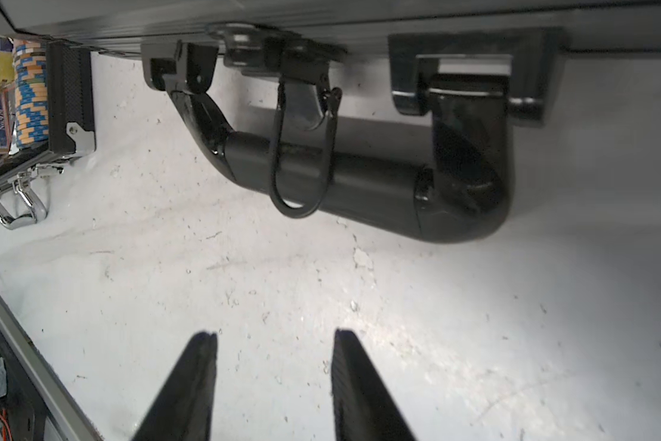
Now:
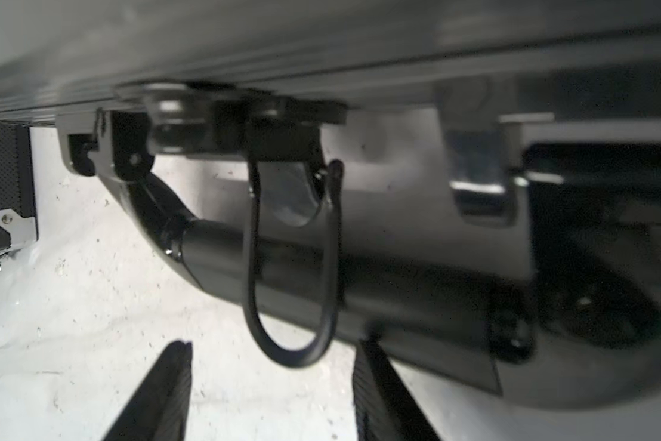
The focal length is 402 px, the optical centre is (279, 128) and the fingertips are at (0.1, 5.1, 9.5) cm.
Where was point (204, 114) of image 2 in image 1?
[260, 44]
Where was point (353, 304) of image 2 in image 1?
[338, 180]
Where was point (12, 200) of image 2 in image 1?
[77, 116]
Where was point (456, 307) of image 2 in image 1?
[398, 178]
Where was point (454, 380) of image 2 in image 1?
[394, 229]
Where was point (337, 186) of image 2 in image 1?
[336, 105]
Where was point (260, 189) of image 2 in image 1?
[285, 104]
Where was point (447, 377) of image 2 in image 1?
[390, 228]
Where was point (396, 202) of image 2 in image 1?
[375, 123]
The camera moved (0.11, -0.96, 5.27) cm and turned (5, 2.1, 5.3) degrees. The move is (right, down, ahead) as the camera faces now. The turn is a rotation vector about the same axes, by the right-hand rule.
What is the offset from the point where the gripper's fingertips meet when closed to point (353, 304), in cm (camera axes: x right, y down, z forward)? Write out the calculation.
Same point in image 1: (338, 180)
Lens distortion: small
Corrected for the turn = (338, 180) rotated by (-5, -2.1, -5.3) degrees = (330, 211)
Shift in y = 211 - 304 = -93 px
Pixels from centre = 211 - 128 = 83 px
Depth = (focal length · move down - pixels from centre · move ahead) / shift = (402 · (-0.96) - 83 · 5.27) / (-93) = (-385.92 - 437.41) / (-93) = -823.33 / (-93) = 8.9 cm
Right of the camera ≈ 1.6 cm
Down from the camera ≈ 3.6 cm
From the fingertips = (right, down, depth) - fingertips = (1.6, 3.6, 8.9) - (0.1, 5.1, 9.5) = (1.5, -1.5, -0.6) cm
If I closed now, would that point be between the fingertips? maybe
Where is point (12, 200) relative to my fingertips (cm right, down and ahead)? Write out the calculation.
Same point in image 1: (77, 116)
Lens distortion: small
Corrected for the turn = (77, 116) rotated by (-5, -2.1, -5.3) degrees = (59, 171)
Shift in x = 59 - 12 = 47 px
Pixels from centre = 59 - 279 = -220 px
Depth = (focal length · move right - pixels from centre · move ahead) / shift = (402 · 0.11 - (-220) · 5.27) / 47 = (44.22 - (-1159.4)) / 47 = 1203.62 / 47 = 25.6 cm
Right of the camera ≈ -17.1 cm
Down from the camera ≈ 4.3 cm
From the fingertips = (right, down, depth) - fingertips = (-17.1, 4.3, 25.6) - (0.1, 5.1, 9.5) = (-17.2, -0.8, 16.1) cm
If I closed now, would that point be between the fingertips? no
